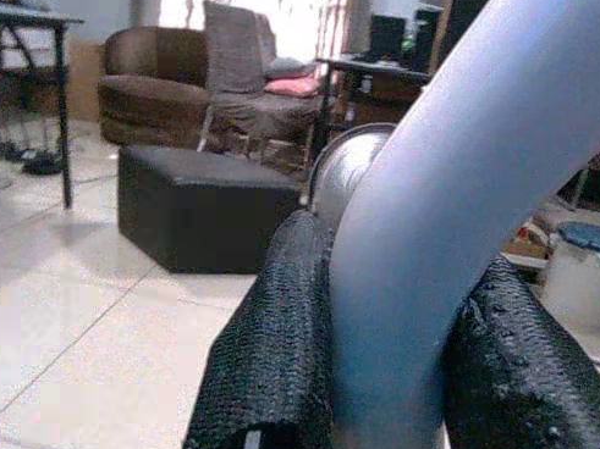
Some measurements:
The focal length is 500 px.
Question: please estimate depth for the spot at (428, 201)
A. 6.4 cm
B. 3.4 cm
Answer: A.

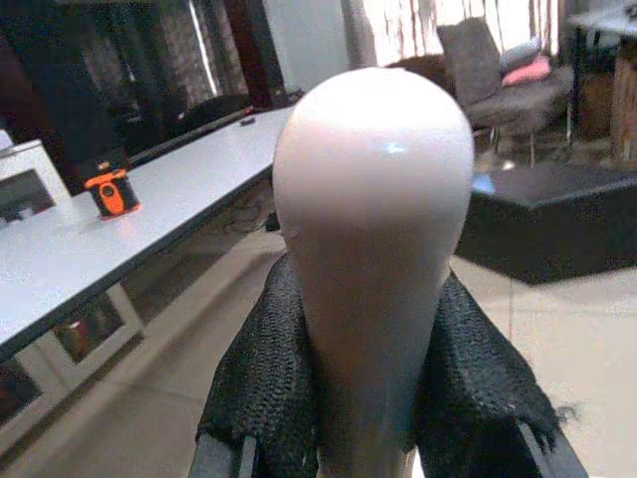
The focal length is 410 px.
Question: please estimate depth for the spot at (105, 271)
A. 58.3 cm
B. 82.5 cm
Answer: A.

